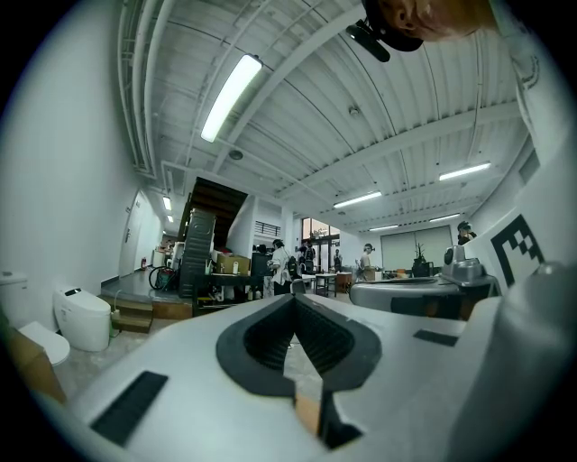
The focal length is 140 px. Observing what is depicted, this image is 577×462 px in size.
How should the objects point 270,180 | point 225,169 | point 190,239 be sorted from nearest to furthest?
1. point 190,239
2. point 225,169
3. point 270,180

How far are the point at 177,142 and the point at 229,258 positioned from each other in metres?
2.24

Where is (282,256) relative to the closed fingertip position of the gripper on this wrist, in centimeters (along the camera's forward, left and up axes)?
(212.6, 14.2, -42.4)

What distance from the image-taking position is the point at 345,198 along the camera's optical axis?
344.0cm

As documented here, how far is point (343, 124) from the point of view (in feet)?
4.84

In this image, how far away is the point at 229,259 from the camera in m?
2.35

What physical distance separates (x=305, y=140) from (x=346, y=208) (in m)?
2.72

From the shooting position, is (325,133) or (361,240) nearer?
(325,133)

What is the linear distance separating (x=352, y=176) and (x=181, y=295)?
3919mm

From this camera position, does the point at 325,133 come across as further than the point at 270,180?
No

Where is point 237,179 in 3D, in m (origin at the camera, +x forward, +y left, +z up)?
(2.810, 1.176, 1.087)

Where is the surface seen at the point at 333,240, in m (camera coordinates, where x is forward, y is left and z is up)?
(4.637, -1.484, -0.433)

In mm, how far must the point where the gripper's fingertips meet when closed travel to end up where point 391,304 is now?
85

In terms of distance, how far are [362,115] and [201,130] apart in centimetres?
219.5

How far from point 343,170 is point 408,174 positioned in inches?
60.85

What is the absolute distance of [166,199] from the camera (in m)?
2.94

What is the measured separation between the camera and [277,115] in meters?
1.43

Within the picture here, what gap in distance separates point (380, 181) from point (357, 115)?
175.5 centimetres

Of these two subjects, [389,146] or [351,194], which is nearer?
[389,146]

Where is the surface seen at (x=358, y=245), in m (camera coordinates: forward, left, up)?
(4.578, -2.428, -0.640)

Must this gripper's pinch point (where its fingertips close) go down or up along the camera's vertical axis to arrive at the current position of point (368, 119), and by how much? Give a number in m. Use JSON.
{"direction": "up", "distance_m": 1.440}

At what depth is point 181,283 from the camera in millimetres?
1891

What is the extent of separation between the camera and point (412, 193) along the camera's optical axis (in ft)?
8.91

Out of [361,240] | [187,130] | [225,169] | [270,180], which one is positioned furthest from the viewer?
[361,240]

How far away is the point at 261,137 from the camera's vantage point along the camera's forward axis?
5.816 feet

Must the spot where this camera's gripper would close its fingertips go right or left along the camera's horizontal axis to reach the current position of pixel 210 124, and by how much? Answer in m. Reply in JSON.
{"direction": "left", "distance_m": 0.909}

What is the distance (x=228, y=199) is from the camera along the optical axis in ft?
10.30
